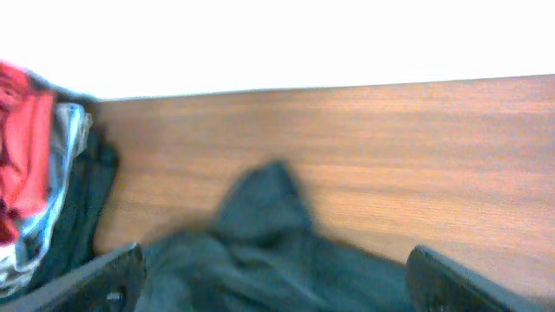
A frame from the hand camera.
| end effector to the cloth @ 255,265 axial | 0.14m |
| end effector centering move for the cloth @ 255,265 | 0.02m to the left / 0.15m down |
